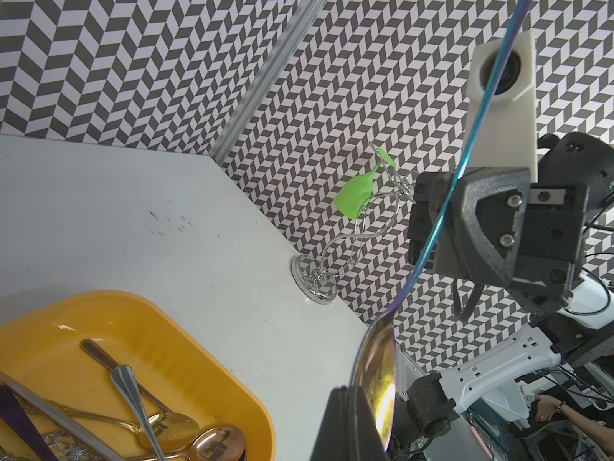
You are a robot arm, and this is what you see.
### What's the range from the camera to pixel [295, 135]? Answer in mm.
758 millimeters

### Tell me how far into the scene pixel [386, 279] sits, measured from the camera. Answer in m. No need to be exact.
0.74 meters

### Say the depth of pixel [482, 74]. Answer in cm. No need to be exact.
16 centimeters

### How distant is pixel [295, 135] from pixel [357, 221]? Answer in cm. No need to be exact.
29 centimeters

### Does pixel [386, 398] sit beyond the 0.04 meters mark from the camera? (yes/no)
yes

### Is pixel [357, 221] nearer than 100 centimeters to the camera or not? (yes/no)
yes

